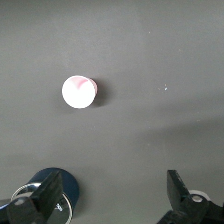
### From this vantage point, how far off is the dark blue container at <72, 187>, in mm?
543 mm

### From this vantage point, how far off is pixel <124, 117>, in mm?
505 mm

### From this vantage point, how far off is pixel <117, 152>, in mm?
533 mm

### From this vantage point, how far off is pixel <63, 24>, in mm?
465 mm

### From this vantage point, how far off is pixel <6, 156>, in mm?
579 mm

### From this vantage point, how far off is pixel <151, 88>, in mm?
476 mm

